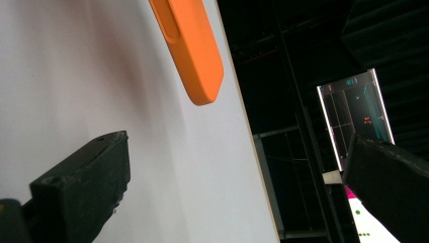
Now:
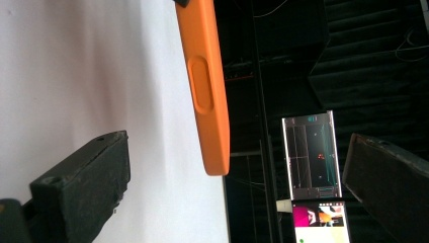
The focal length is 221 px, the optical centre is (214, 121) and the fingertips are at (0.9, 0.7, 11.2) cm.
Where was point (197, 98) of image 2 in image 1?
[164, 28]
